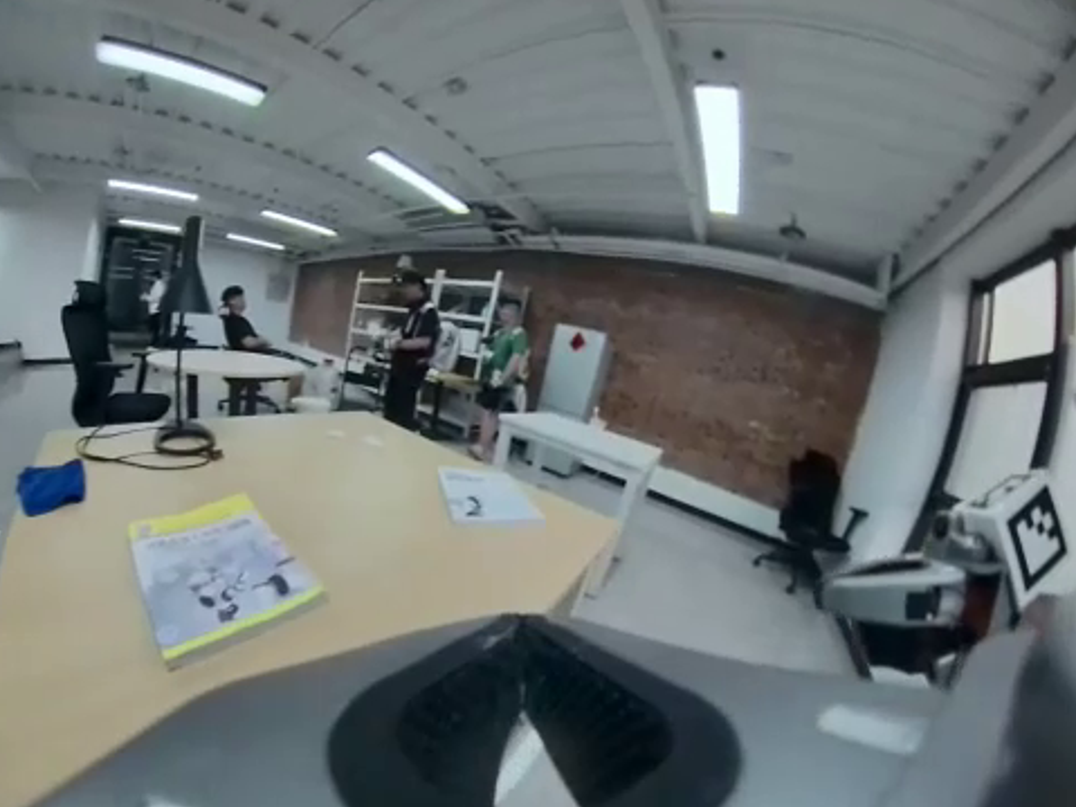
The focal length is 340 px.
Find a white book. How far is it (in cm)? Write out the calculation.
Position in the image: (488, 495)
Opposite edges: (443, 496), (529, 496)
Span in pixels = 529 - 443 = 86 px
Real span: about 19.5 cm
Distance from the camera = focal length * real span / span in pixels = 340 * 19.5 / 86 = 77.1 cm
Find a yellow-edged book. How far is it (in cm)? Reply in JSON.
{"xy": [225, 574], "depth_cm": 31.2}
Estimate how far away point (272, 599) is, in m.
0.308
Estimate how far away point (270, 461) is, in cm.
64.0
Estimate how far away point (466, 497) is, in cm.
69.3
